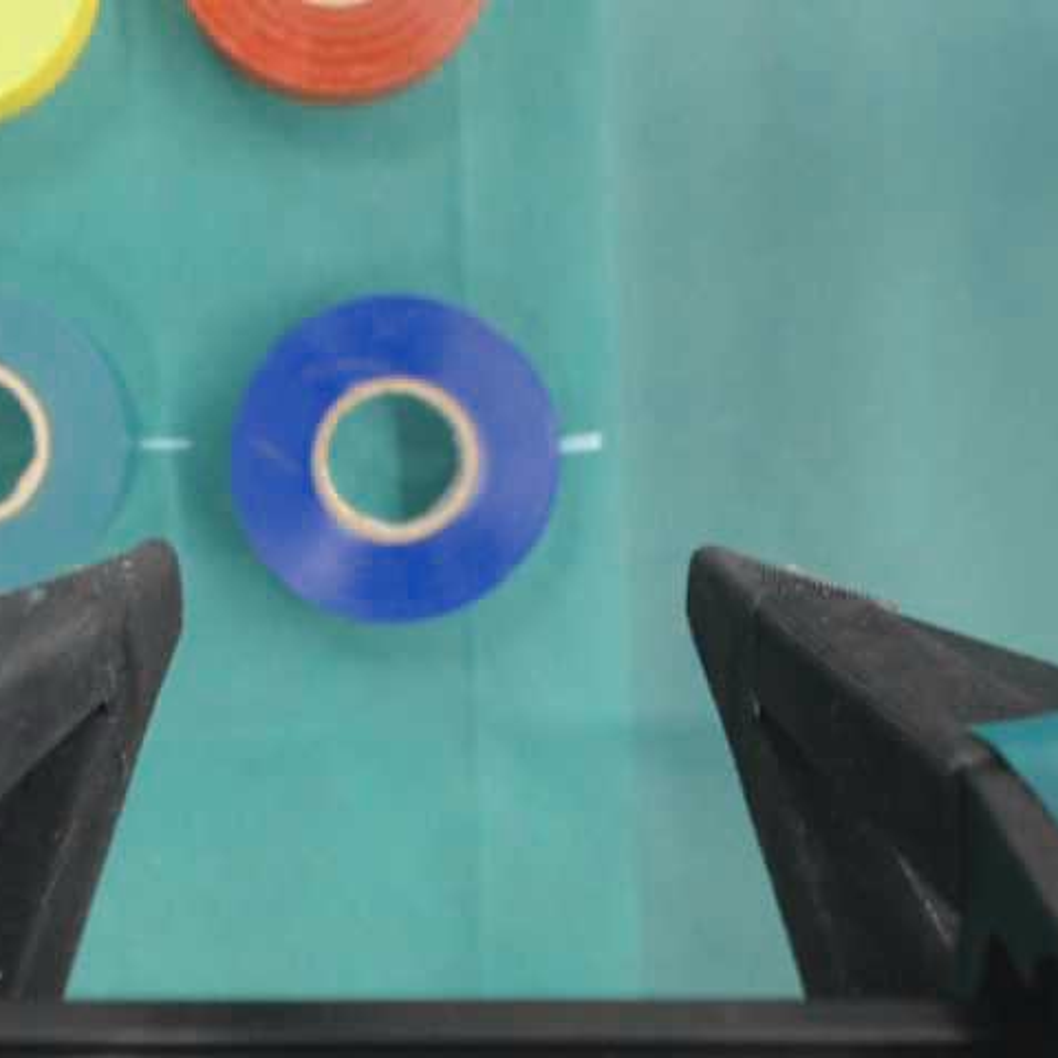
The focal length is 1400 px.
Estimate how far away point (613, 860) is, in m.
0.36
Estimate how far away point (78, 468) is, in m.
0.32
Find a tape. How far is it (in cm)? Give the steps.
Location: (351, 563)
Endpoints: (232, 459), (558, 459)
Apparent size = 558 - 232 = 326 px
Real size ≈ 7.5 cm
Distance from the camera = focal length × real size / apparent size = 1400 × 7.5 / 326 = 32.2 cm
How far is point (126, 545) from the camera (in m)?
0.34
